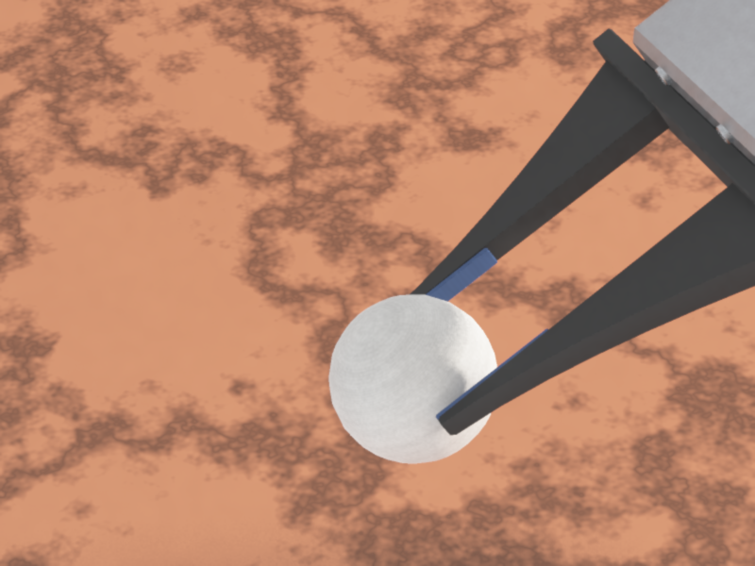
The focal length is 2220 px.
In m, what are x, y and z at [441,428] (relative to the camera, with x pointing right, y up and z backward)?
(0.015, -0.033, -0.508)

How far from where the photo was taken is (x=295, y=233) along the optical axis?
40.29 inches

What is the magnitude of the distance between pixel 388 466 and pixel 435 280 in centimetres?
37.3

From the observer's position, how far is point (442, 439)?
51.1 centimetres

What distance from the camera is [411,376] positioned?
0.504m

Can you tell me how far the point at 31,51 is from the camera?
114.2 cm

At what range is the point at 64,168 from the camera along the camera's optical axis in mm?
1065

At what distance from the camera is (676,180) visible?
104.9 centimetres

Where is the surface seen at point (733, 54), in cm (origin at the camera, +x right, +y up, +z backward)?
(8.2, 5.2, -50.8)

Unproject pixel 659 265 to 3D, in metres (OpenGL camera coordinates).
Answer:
(0.063, 0.004, -0.494)

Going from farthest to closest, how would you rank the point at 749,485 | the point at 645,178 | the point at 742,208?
the point at 645,178, the point at 749,485, the point at 742,208

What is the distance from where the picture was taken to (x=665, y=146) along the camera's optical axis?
107.0 cm

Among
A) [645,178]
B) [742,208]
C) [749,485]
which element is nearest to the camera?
[742,208]

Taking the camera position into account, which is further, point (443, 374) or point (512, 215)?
point (512, 215)

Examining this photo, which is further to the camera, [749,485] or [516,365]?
[749,485]

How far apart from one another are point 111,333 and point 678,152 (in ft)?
0.951

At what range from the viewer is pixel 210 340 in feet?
3.173

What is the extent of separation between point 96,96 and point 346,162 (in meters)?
0.138

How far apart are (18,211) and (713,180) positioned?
1.074 ft

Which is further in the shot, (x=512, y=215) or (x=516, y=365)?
(x=512, y=215)

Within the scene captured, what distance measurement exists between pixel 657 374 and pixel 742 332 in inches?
1.87

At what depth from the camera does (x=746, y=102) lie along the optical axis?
49.4 cm

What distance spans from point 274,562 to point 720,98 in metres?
0.412
